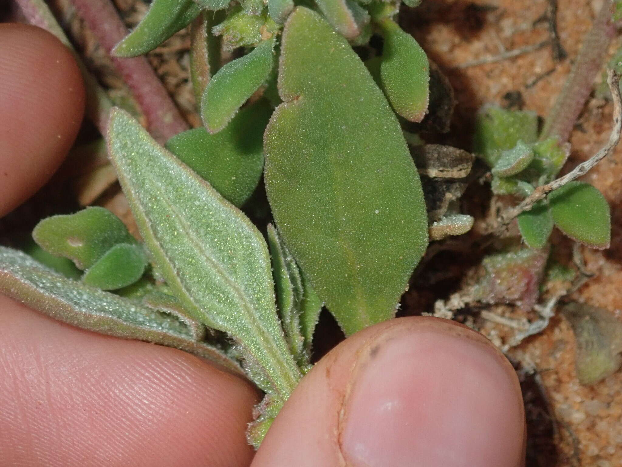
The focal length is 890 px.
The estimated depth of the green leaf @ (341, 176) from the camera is 2.7 in.
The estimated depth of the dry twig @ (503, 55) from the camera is 3.6 in.
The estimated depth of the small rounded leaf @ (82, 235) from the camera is 3.2 in.
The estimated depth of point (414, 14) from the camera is 3.6 in.
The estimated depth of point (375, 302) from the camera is 3.0 in.
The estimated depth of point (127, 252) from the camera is 3.2 in.
